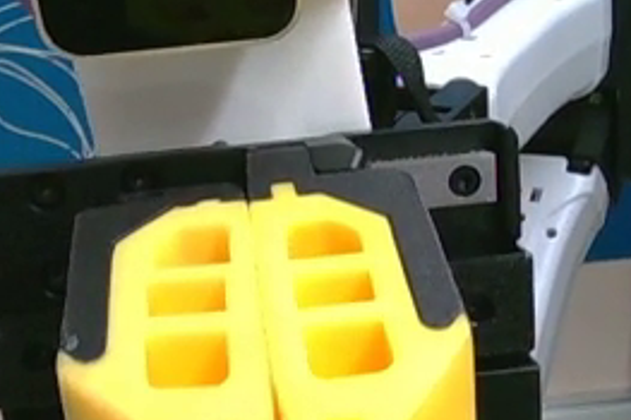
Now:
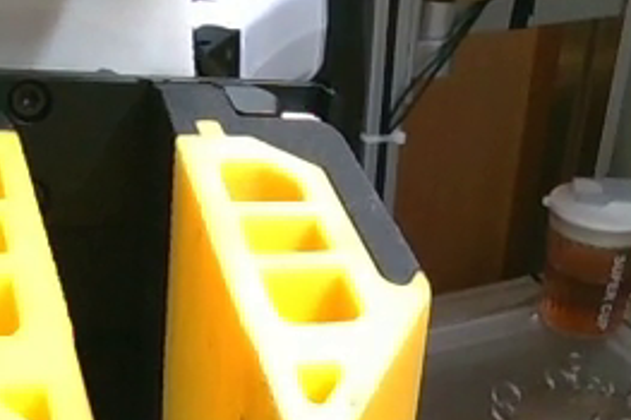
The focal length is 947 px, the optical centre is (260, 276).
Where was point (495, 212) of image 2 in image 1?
out of view
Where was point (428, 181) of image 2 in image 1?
out of view
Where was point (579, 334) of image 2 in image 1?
out of view
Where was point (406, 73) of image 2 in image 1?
out of view
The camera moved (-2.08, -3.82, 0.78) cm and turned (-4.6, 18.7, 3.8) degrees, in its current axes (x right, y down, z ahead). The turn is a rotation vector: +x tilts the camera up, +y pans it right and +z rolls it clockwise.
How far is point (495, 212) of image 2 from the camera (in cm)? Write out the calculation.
Match in image 1: out of view, so can't triangulate
Depth by eye ≈ 114.8 cm
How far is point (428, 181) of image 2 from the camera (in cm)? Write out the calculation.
Match in image 1: out of view, so can't triangulate
Depth by eye ≈ 104.9 cm
